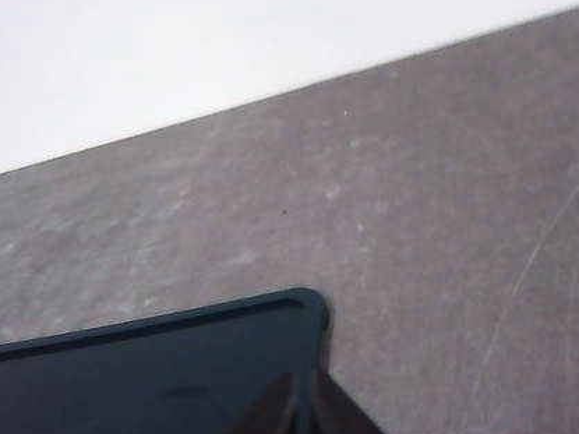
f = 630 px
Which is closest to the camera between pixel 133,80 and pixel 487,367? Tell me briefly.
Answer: It looks like pixel 487,367 is nearer.
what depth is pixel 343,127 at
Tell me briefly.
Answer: 59.8 centimetres, roughly.
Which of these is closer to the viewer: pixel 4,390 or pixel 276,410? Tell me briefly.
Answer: Pixel 276,410 is the nearer one.
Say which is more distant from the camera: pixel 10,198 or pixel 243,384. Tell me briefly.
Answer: That's pixel 10,198.
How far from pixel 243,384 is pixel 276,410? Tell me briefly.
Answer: Somewhere around 23.7 centimetres.
